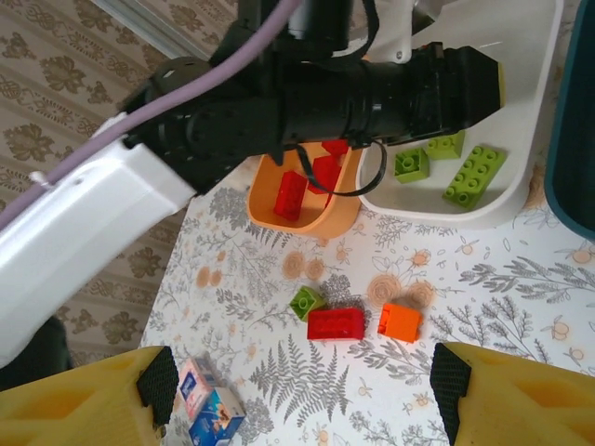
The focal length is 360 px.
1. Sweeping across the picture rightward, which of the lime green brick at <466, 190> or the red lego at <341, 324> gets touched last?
the lime green brick
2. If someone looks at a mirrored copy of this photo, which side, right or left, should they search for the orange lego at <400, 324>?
left
